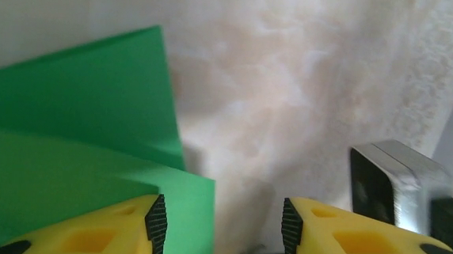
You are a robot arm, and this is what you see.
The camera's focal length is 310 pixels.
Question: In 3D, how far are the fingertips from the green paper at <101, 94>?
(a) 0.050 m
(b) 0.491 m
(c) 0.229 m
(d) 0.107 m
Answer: a

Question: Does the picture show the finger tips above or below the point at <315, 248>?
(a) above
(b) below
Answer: a

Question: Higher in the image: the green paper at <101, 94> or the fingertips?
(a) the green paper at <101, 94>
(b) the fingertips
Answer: a

